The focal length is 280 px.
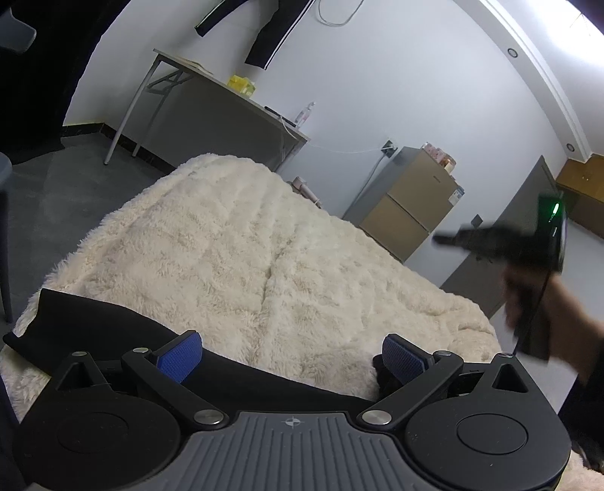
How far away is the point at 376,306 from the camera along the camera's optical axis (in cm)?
66.0

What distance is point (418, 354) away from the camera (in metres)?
0.11

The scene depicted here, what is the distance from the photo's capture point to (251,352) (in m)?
0.32

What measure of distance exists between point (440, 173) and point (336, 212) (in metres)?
0.76

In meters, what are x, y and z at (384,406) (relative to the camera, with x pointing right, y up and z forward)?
(0.025, -0.036, 0.067)

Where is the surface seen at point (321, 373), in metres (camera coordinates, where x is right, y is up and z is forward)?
(0.040, -0.134, 0.355)

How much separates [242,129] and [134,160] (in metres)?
0.77

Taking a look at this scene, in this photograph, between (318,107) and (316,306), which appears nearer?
(316,306)

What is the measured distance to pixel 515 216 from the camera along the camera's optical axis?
1.79 meters

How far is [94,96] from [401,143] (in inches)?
81.48

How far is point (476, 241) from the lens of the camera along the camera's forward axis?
28.4 centimetres

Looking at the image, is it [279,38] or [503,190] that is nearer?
[279,38]

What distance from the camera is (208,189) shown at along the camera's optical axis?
0.52 metres

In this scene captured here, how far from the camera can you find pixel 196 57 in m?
1.36

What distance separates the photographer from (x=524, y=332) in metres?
0.23

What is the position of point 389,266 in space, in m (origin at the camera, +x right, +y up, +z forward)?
(0.336, 0.018, 0.940)

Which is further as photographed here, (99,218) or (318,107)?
(318,107)

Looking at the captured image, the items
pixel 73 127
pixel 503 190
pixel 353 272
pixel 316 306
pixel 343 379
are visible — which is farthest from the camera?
pixel 503 190

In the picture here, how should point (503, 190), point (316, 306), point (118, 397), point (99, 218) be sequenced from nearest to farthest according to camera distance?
point (118, 397) < point (316, 306) < point (99, 218) < point (503, 190)

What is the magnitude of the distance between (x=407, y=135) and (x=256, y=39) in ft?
3.79

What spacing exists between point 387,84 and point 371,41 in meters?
0.33

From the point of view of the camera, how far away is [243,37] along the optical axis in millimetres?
1318

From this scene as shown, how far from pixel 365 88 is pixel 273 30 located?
0.69 m
